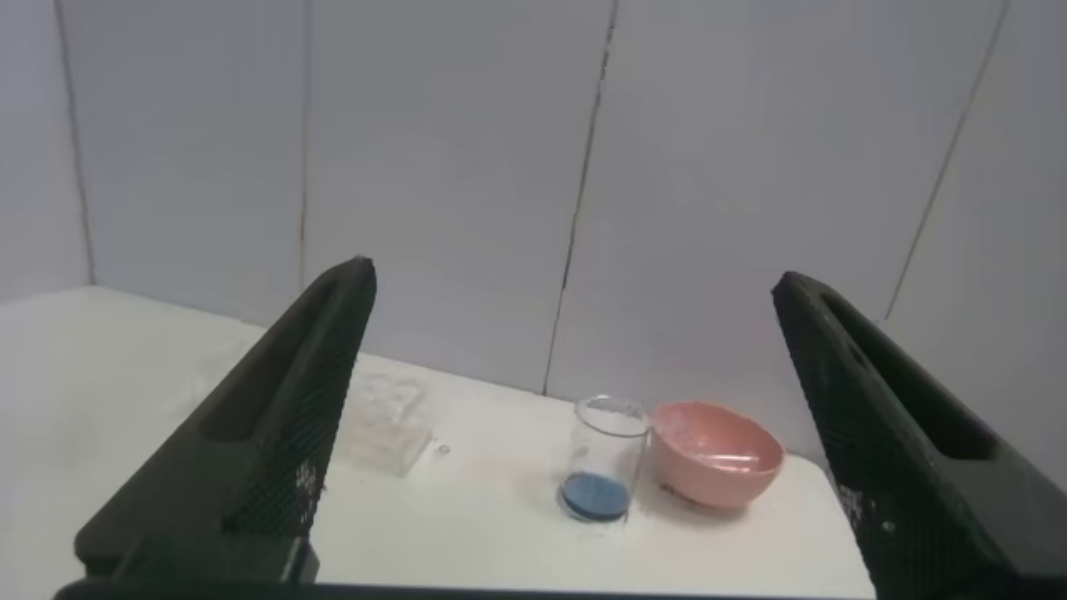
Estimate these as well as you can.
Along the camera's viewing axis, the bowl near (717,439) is 66.2 centimeters out.
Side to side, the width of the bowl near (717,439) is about 12.8 centimeters.
